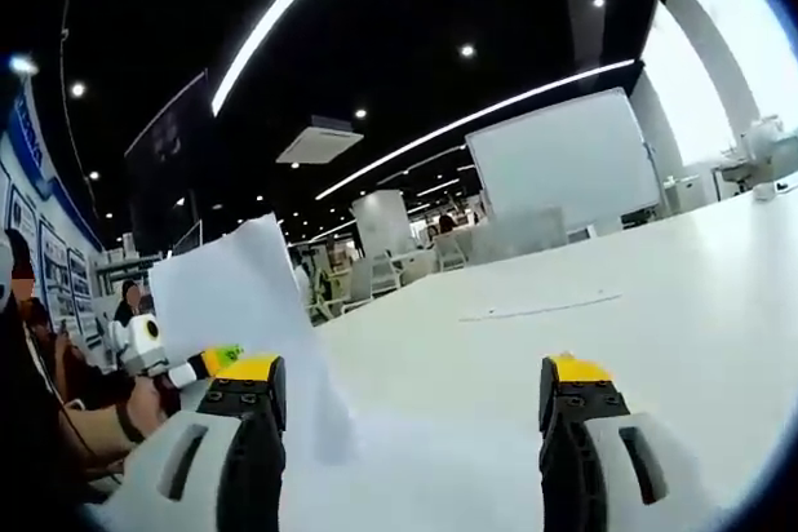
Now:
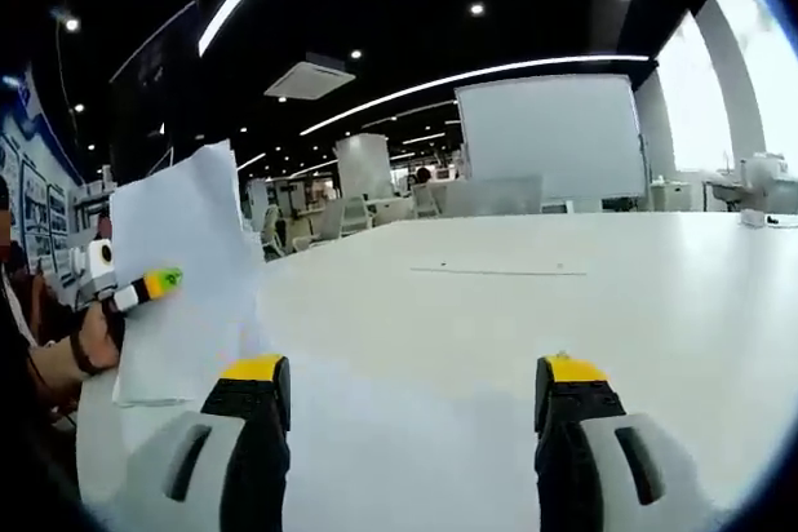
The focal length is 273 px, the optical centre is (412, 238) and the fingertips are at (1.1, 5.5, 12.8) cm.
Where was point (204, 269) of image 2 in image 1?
[264, 342]
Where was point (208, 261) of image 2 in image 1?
[268, 335]
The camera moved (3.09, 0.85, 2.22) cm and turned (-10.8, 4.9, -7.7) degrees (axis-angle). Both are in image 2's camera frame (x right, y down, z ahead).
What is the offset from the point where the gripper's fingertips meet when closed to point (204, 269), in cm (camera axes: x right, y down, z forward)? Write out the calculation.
Same point in image 1: (264, 342)
Lens distortion: too large to triangulate
Depth by eye ~ 23.8 cm
Right of the camera ~ -23.2 cm
Down from the camera ~ 3.4 cm
From the fingertips = (right, down, depth) - fingertips = (-23.2, 3.4, 23.8) - (1.1, 5.5, 12.8) = (-24.3, -2.1, 11.0) cm
Would closing now pinch that exact spot? no
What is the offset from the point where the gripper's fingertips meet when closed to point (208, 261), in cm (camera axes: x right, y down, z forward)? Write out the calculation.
Same point in image 1: (268, 335)
Lens distortion: too large to triangulate
Depth by eye ~ 24.2 cm
Right of the camera ~ -22.9 cm
Down from the camera ~ 2.6 cm
From the fingertips = (right, down, depth) - fingertips = (-22.9, 2.6, 24.2) - (1.1, 5.5, 12.8) = (-24.0, -2.9, 11.4) cm
Would closing now pinch that exact spot? no
